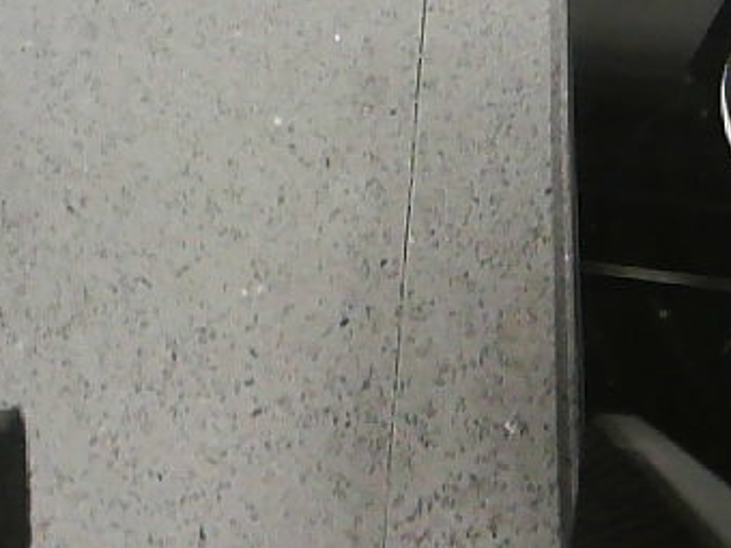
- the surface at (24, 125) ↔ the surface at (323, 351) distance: 148 millimeters
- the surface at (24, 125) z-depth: 401 millimeters
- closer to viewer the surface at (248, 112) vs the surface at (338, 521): the surface at (338, 521)
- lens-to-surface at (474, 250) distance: 390 millimeters
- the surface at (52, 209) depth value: 382 millimeters
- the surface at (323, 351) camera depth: 363 millimeters
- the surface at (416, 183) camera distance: 404 millimeters
